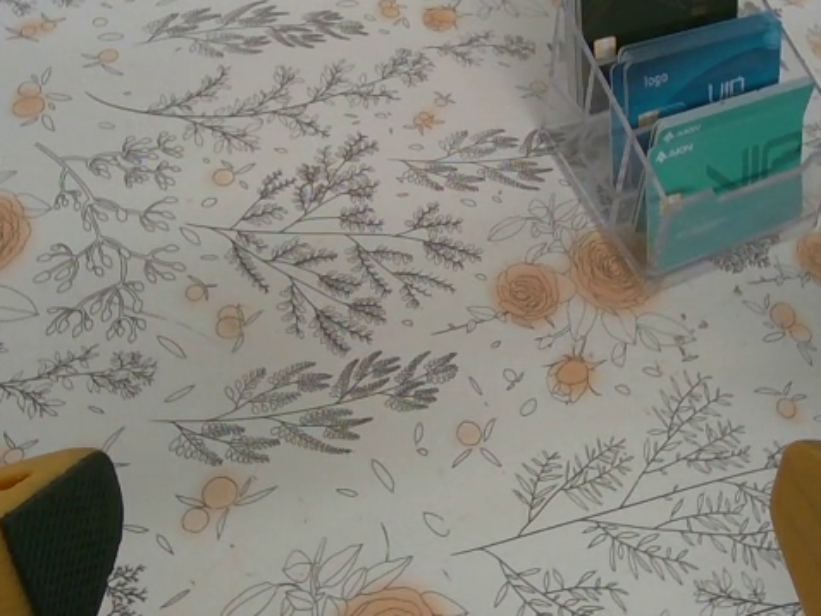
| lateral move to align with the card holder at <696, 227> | 11 centimetres to the right |
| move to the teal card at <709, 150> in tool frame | 11 centimetres to the right, 2 centimetres down, 20 centimetres forward |
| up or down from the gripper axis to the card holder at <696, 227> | down |
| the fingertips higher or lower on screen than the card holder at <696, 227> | lower |
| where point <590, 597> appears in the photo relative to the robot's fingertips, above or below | below |
